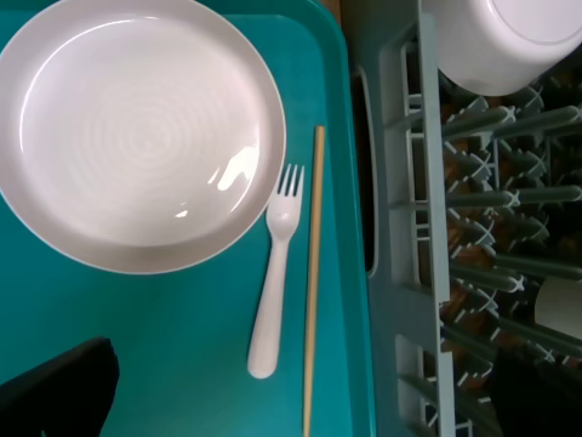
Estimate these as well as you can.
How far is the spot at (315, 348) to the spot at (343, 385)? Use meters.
0.04 meters
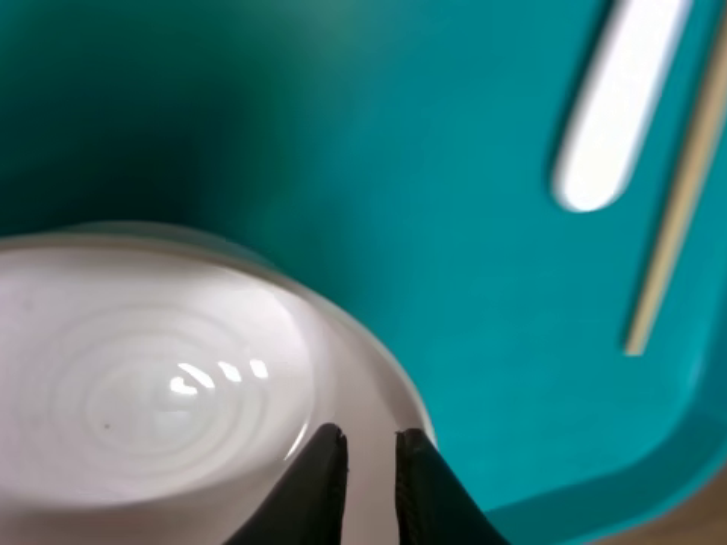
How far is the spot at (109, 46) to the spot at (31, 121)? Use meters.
0.02 meters
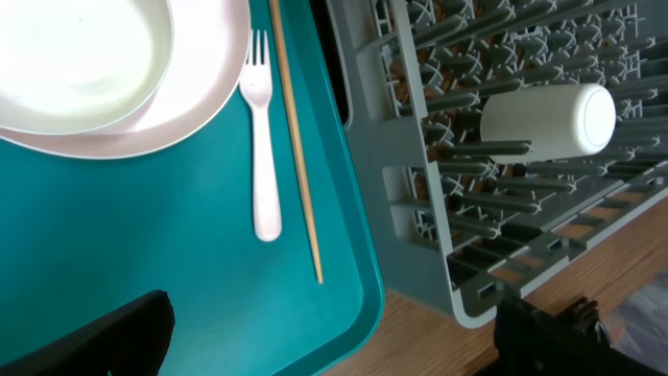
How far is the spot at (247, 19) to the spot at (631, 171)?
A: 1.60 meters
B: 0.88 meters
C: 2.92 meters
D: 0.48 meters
D
